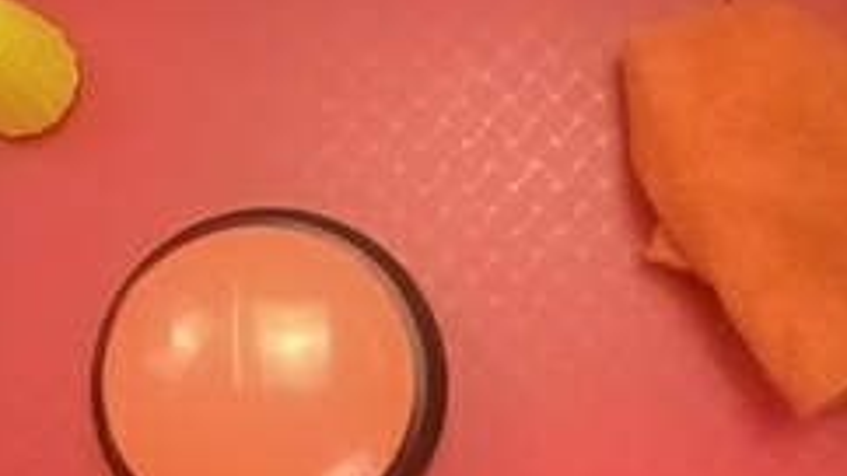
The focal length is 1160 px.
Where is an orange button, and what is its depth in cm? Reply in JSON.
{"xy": [267, 372], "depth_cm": 26.5}
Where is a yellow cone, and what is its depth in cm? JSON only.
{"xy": [5, 61], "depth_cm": 27.6}
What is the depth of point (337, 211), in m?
0.304
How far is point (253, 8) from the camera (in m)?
0.307
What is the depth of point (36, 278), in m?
0.301
